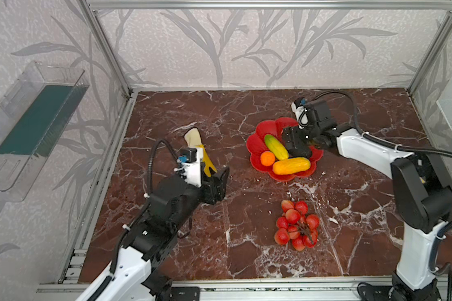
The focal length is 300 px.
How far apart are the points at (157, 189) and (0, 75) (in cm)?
45.8
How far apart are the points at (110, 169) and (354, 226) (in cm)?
80.9
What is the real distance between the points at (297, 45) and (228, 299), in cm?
84.7
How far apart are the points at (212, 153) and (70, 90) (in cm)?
47.9
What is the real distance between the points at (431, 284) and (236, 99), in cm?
84.6
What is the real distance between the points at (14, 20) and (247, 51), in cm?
69.1
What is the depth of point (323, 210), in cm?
91.7
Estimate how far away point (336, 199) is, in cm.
94.4
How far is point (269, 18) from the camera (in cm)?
103.8
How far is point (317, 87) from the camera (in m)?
1.263
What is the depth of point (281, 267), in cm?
81.5
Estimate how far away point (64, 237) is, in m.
0.890
